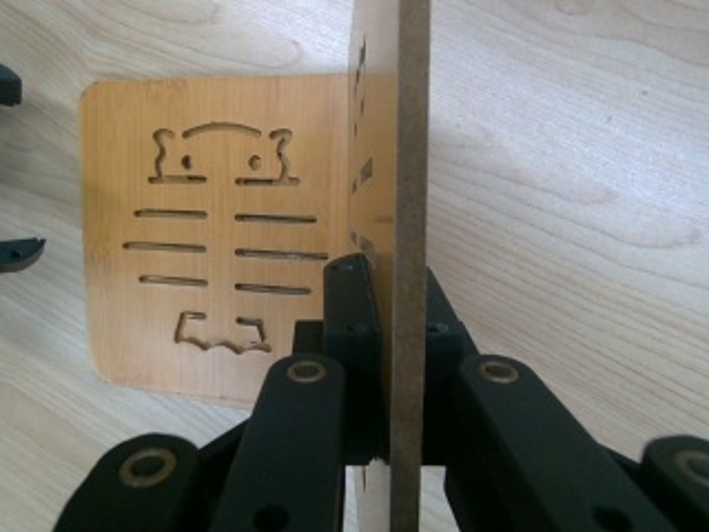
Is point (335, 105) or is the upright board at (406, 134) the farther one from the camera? point (335, 105)
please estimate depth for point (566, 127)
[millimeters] 184 millimeters
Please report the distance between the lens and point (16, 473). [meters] 0.256 meters
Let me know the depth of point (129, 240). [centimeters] 21.4 centimeters
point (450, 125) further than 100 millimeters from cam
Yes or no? yes
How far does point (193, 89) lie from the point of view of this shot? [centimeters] 19.9 centimeters
